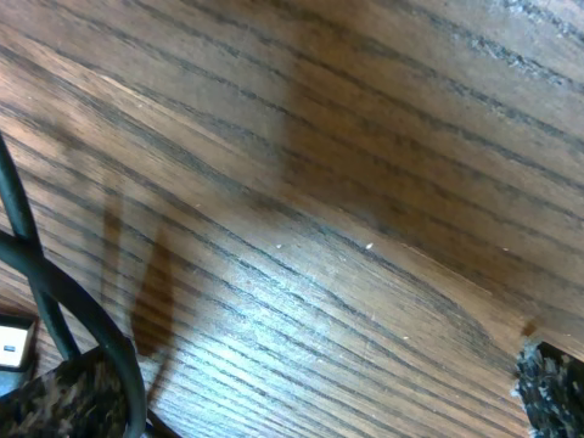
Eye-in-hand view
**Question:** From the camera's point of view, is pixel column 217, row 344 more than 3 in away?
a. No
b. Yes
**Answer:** b. Yes

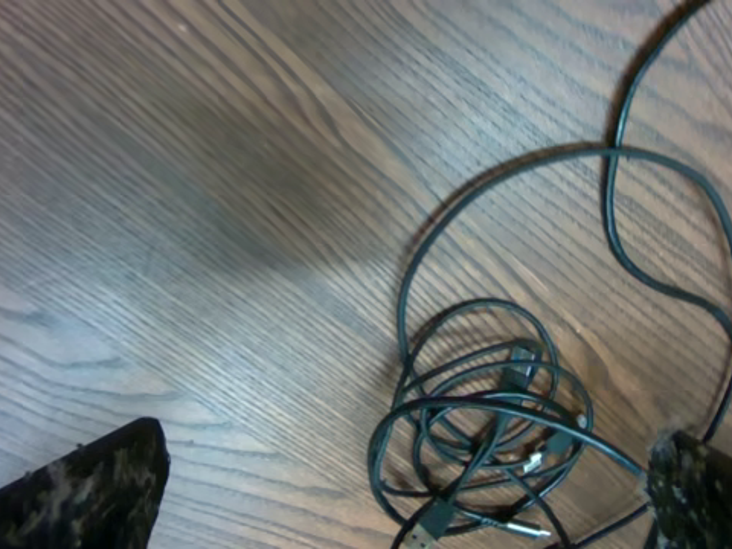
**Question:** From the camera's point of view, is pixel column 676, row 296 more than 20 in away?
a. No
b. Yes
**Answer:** a. No

